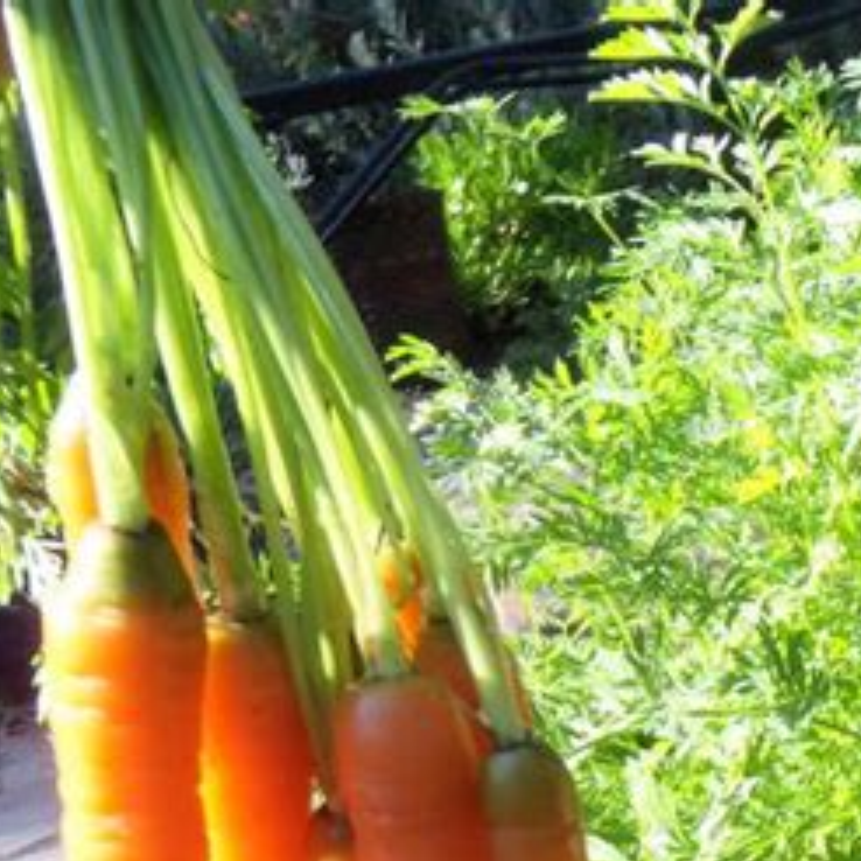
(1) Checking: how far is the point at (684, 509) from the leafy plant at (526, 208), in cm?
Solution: 240 centimeters.
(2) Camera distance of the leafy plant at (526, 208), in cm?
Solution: 348 centimeters.
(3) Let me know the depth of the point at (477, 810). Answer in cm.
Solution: 79 centimeters.
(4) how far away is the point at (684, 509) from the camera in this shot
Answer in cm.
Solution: 115 centimeters.
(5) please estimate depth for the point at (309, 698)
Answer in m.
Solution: 0.78 meters.
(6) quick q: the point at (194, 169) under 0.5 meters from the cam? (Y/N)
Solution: N.
